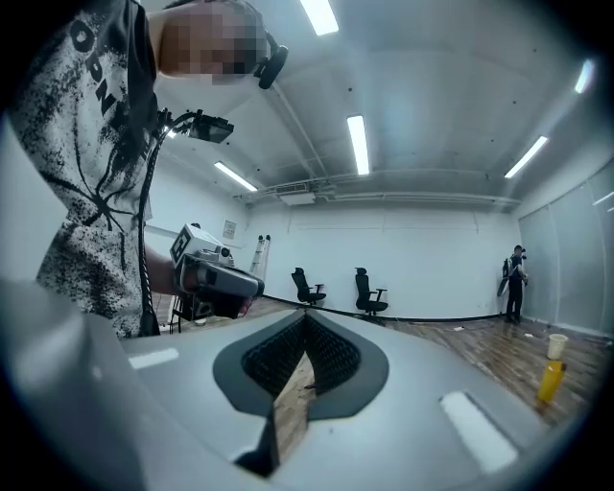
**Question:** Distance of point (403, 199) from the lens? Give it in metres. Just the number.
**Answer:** 3.17

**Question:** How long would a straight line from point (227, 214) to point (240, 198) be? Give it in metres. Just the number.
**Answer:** 0.79

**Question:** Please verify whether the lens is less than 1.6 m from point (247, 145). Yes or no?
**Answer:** No.

